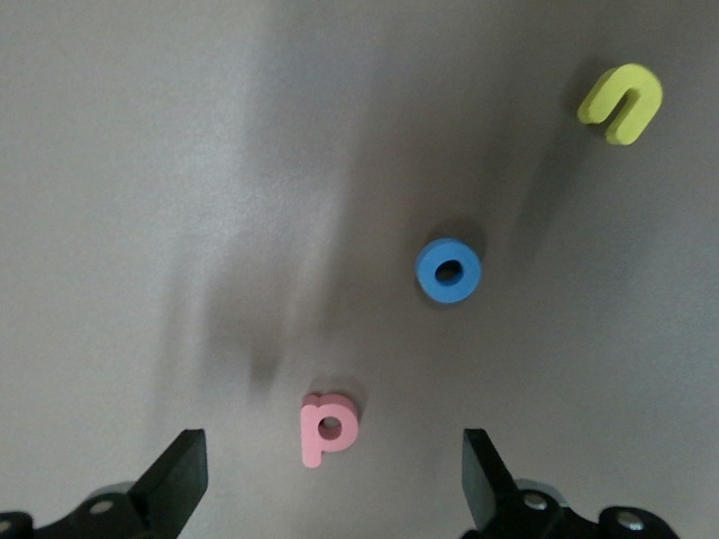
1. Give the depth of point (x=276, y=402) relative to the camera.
19.0 cm.
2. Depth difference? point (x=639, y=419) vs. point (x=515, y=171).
3.2 cm.
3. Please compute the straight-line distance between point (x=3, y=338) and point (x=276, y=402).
11.4 cm.
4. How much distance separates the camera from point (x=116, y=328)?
17.7 cm.
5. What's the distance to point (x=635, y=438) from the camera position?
20.4 cm.
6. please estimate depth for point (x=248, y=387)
18.8 cm.
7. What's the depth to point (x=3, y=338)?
17.6 cm.
